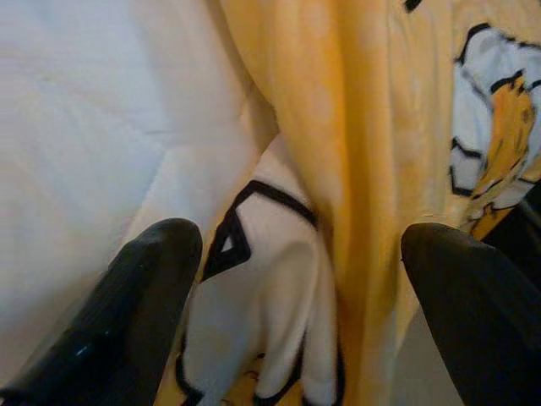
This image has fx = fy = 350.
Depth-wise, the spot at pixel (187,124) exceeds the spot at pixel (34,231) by 3.1 centimeters.
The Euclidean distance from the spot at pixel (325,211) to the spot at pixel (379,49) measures 5.0 centimeters.
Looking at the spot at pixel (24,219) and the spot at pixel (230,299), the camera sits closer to the spot at pixel (24,219).
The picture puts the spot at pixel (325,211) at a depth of 11.1 centimeters.
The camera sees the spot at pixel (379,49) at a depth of 9.7 centimeters.
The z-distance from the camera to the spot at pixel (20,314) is 9.4 centimeters.
